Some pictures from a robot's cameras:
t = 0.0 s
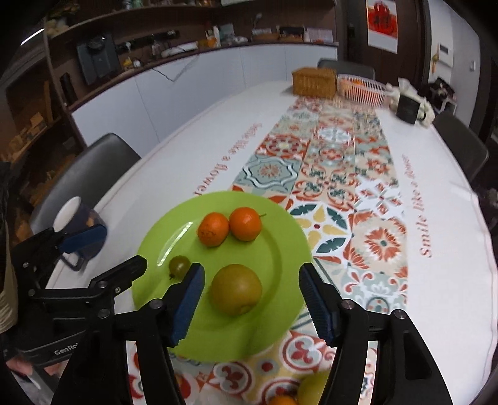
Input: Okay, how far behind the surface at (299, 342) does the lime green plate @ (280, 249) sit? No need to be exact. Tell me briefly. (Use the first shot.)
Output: by 6cm
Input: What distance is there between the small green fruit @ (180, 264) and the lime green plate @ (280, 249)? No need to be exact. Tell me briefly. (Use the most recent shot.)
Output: 12cm or so.
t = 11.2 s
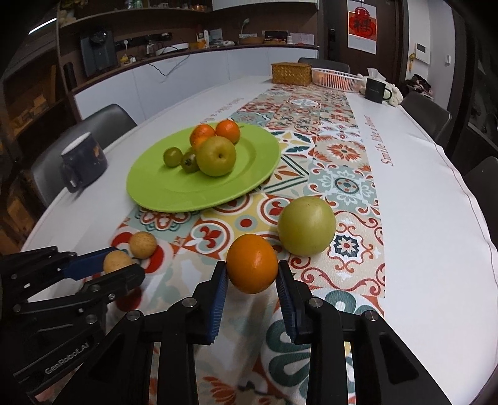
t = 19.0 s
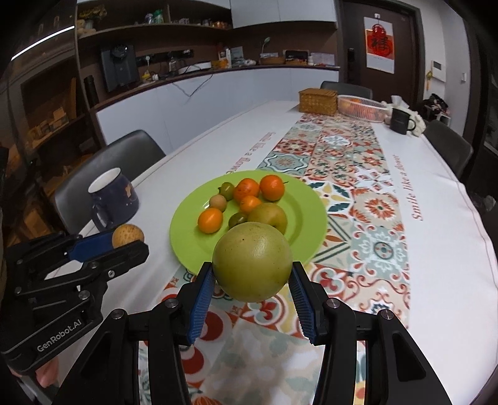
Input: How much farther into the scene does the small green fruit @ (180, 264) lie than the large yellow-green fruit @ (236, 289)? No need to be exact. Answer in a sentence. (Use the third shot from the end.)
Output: That's about 4cm.
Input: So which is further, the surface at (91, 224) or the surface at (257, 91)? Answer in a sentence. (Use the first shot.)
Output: That would be the surface at (257, 91).
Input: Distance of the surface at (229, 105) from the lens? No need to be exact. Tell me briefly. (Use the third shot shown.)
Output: Approximately 146cm.
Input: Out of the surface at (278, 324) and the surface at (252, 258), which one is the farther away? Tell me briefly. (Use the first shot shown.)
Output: the surface at (252, 258)
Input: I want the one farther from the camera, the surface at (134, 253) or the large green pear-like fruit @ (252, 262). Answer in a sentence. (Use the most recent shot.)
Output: It would be the surface at (134, 253).
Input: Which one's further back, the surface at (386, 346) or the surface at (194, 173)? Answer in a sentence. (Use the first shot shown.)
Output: The farther one is the surface at (194, 173).
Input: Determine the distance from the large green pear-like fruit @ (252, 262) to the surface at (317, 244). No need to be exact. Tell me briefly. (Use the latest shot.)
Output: roughly 14cm
